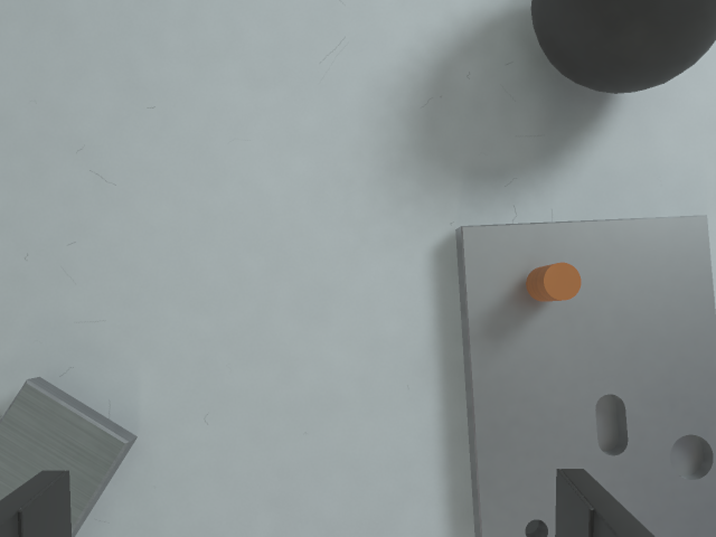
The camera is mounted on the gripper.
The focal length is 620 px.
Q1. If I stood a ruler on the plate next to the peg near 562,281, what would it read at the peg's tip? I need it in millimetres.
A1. 17 mm

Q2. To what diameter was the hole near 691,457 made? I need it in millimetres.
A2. 14 mm

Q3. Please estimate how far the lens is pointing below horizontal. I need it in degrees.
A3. 85 deg

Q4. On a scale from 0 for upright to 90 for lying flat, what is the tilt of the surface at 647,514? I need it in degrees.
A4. 90 deg

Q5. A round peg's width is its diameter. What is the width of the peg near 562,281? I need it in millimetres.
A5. 11 mm

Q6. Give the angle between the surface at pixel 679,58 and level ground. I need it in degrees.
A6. 65 deg

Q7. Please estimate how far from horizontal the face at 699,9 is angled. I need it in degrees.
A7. 37 deg

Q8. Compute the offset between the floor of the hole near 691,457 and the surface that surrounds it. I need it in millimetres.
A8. 5 mm

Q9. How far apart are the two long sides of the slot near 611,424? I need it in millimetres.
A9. 10 mm

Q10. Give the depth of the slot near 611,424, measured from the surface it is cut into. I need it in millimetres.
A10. 6 mm

